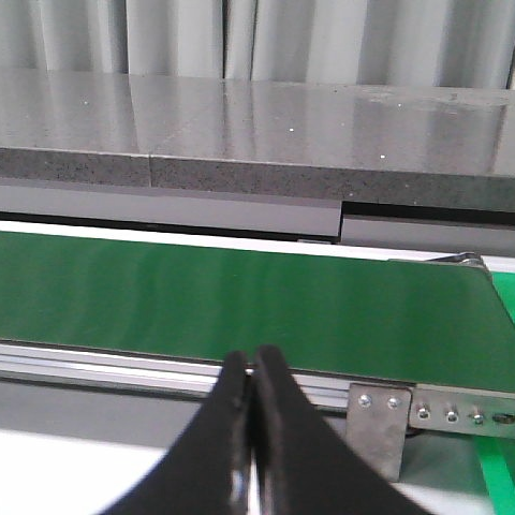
- How far to the left or right of where the gripper is pointing is the bolted end bracket?
- right by 6.9 cm
- Along the approach vector, what's the offset from the TCP to the bolted end bracket?
- 15.0 cm
- Up or down in the image to point at the bolted end bracket?
- down
